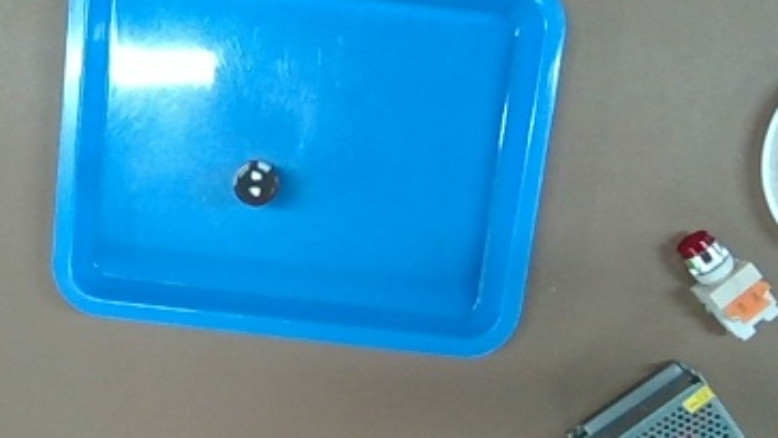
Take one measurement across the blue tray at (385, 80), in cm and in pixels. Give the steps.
Real size ≈ 33.1 cm
Edge pixels: (63, 116), (541, 170)
Size in pixels = √((541 − 63)² + (170 − 116)²) = 481 px
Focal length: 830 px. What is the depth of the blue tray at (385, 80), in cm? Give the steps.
Depth = focal length × real size ÷ size in pixels = 830 × 33.1 ÷ 481 = 57.1 cm
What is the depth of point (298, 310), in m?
0.603
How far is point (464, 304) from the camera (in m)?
0.614
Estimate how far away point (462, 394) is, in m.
0.629
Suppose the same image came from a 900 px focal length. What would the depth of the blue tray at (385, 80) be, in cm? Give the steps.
Depth = focal length × real size ÷ size in pixels = 900 × 33.1 ÷ 481 = 61.9 cm
